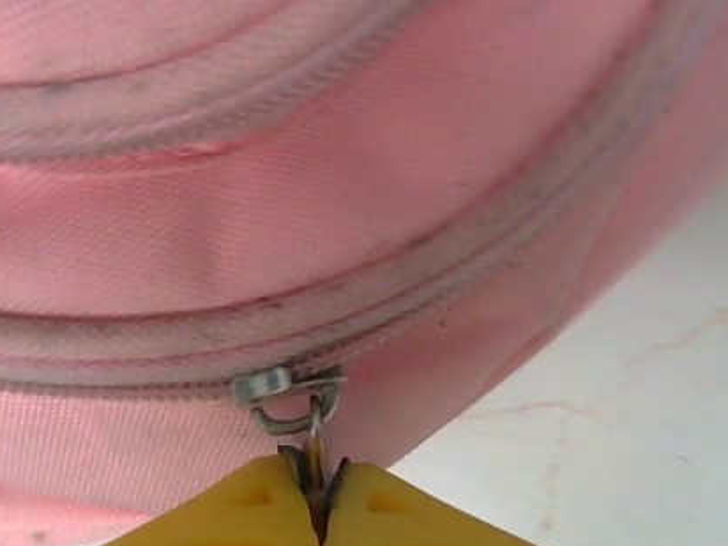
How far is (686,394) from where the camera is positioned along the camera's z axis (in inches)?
7.83

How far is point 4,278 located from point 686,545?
0.637 feet

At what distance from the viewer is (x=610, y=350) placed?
0.20 meters

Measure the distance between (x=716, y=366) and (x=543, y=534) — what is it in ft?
0.22

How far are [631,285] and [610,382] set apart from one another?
0.03m

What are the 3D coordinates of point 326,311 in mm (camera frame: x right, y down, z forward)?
(-5, 5, 97)

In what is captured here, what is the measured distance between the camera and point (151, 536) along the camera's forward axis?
7.1 cm

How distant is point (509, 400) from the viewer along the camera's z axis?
0.657ft

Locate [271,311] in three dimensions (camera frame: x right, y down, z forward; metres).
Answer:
(-0.013, 0.005, 0.095)

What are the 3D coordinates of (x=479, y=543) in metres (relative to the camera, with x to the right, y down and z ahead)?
(0.012, 0.028, 0.072)

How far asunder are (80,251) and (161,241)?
11 mm

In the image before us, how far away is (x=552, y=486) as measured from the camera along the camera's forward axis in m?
0.20

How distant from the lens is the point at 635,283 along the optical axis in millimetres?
196

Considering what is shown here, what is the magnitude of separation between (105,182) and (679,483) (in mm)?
180

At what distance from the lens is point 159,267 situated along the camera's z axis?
0.09 metres

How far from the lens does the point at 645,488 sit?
0.662 ft

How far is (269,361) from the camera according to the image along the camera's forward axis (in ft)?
0.32
